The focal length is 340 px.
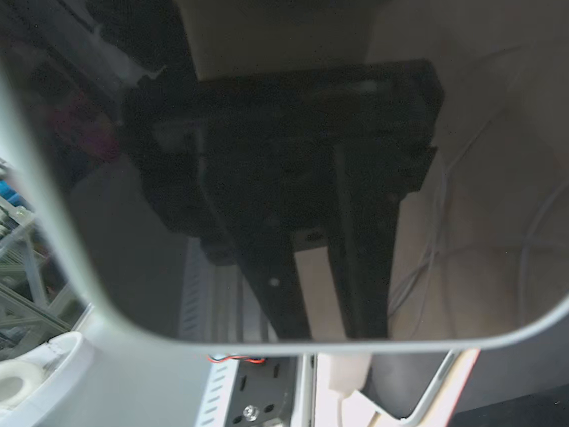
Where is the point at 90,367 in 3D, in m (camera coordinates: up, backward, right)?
(-0.223, -0.576, -0.287)

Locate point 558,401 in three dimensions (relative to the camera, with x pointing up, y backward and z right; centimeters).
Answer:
(-10.1, -15.9, 15.6)

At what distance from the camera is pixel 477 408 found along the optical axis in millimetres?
185

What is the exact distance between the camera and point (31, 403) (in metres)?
0.54

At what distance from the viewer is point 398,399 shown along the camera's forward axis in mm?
225

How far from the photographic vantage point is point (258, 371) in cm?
32.7

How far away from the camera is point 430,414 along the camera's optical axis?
208 mm

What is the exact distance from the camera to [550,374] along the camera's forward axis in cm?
17.0

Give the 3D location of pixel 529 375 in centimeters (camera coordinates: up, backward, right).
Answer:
(-9.4, -17.7, 15.1)

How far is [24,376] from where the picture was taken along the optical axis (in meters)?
0.65

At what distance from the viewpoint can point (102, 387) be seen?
511 millimetres

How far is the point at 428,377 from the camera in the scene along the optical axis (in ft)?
0.73
